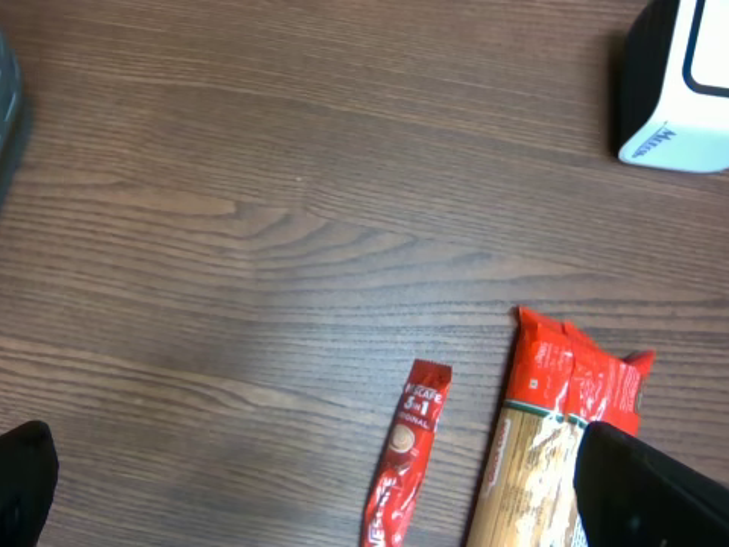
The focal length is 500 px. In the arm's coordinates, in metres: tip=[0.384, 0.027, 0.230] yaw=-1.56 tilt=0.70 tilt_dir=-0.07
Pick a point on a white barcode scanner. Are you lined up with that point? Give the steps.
White barcode scanner: at (706, 98)
Where the gripper would land if lowered straight down: (283, 414)
Gap right in the picture ≈ 0.273 m
Gap up in the picture ≈ 0.203 m
Picture right, in the arm's axes = (cos(yaw), sin(yaw)) = (cos(-1.56), sin(-1.56)) = (0.011, -1.000)
Picture up, in the arm's axes = (-sin(yaw), cos(yaw)) = (1.000, 0.011)
Move = gap right × picture right + gap up × picture up = 0.273 × (0.011, -1.000) + 0.203 × (1.000, 0.011) = (0.206, -0.271) m
New position = tip + move = (0.384, 0.027) + (0.206, -0.271) = (0.590, -0.244) m
Distance to move = √(0.206² + (-0.271)²) = 0.340 m
Lined up (within 0.02 m)? 0.340 ≥ 0.02, so no
